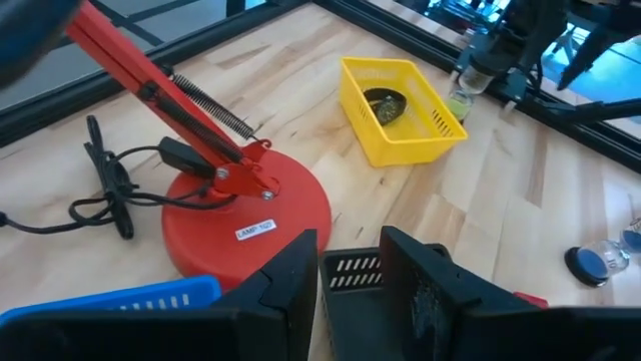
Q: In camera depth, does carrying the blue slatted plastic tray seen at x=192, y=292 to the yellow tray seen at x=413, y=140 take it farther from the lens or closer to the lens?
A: farther
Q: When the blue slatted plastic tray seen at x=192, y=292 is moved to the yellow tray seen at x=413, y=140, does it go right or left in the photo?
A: right
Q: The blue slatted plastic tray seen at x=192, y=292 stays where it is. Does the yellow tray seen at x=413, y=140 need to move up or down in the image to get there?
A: down
